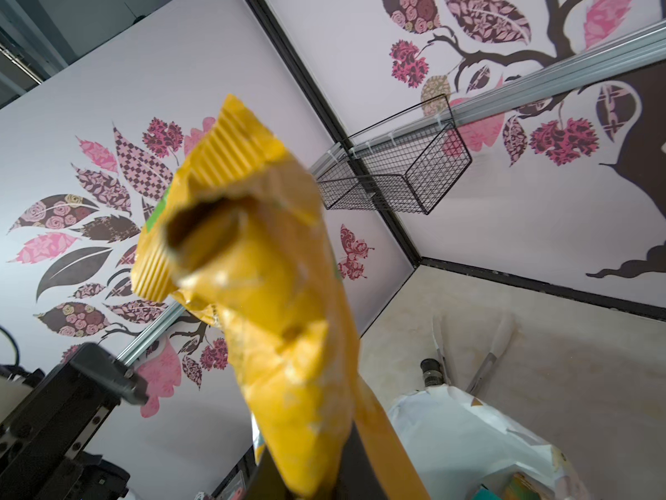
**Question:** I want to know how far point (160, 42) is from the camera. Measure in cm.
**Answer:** 58.6cm.

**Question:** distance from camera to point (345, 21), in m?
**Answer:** 0.558m.

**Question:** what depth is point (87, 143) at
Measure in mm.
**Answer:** 552mm.

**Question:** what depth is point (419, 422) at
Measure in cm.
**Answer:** 38.1cm.

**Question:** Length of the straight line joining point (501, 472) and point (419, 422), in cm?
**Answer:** 17.8cm.

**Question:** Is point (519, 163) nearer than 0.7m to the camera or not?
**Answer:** Yes.

